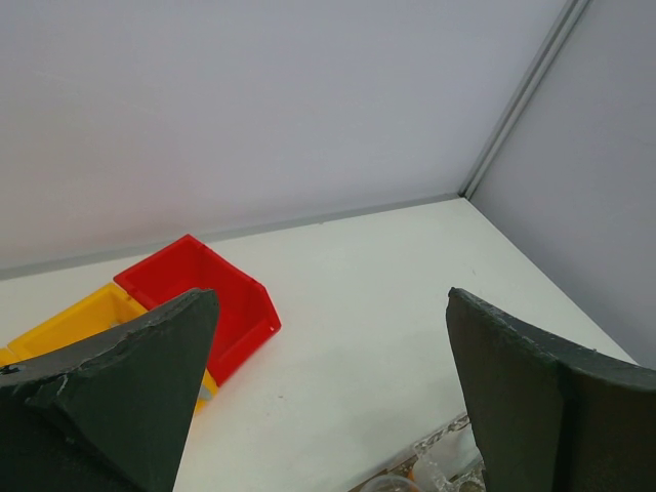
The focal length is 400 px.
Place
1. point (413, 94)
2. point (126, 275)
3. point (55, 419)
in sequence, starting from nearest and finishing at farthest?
point (55, 419) < point (126, 275) < point (413, 94)

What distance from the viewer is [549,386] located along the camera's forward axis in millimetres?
77

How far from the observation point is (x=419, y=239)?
0.813 metres

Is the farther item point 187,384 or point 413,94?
point 413,94

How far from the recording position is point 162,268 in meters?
0.536

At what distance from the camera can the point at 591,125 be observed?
0.738 meters

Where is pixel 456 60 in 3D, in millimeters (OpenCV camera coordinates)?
(223, -329, 695)

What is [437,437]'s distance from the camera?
1.352ft

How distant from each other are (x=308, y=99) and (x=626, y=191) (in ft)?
1.921

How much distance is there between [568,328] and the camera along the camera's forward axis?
725 mm

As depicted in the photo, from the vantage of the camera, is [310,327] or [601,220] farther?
[601,220]

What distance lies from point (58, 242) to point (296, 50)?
43.5 centimetres

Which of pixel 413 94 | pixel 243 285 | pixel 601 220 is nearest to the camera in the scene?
pixel 243 285

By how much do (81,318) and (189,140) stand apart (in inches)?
10.63

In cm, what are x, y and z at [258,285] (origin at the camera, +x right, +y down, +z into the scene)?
(-9.2, 4.6, 52.8)

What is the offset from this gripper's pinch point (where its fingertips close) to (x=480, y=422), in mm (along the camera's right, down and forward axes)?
(44, 32, -34)

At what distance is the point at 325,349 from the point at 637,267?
1.933ft

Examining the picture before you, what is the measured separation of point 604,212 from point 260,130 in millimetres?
645

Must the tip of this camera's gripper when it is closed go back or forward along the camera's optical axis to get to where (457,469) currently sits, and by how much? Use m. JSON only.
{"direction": "forward", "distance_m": 0.235}

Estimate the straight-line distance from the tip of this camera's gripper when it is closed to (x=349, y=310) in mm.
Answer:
497

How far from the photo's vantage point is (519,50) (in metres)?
0.748

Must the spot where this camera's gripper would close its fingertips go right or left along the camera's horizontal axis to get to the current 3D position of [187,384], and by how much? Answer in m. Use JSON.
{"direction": "left", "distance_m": 0.044}

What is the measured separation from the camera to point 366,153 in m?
0.754

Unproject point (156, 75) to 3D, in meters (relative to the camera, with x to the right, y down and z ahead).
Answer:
(-0.208, -0.211, 0.481)

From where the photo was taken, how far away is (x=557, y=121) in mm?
790

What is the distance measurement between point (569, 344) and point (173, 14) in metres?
0.507

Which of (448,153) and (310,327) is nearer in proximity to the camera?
(310,327)
